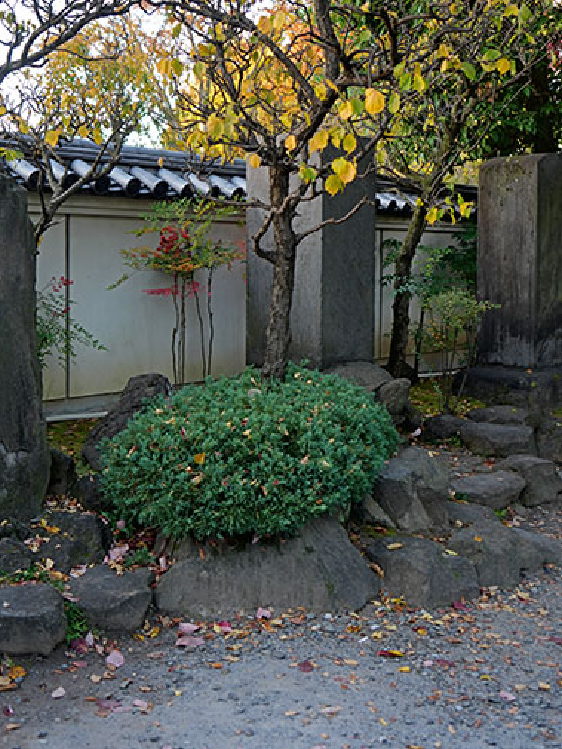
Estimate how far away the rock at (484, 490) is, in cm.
555.0
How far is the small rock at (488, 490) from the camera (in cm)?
555.0
